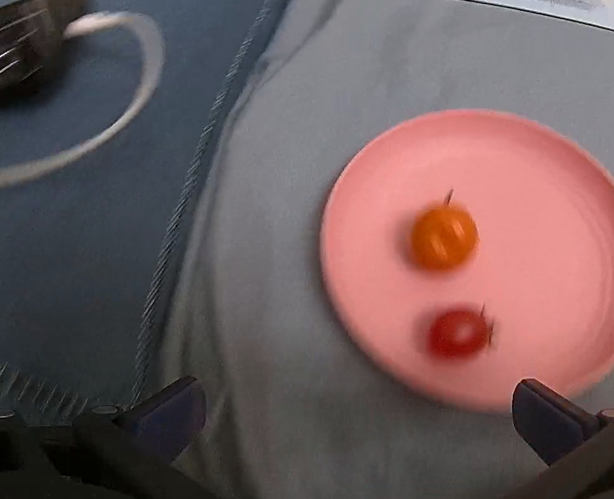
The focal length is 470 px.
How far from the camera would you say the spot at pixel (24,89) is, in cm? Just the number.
17.0

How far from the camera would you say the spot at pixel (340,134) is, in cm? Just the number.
32.6

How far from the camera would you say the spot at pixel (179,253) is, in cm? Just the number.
27.8

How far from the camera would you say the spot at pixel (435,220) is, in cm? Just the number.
25.8

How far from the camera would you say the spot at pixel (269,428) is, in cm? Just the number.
23.7

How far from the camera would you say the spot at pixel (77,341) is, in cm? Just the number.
18.6

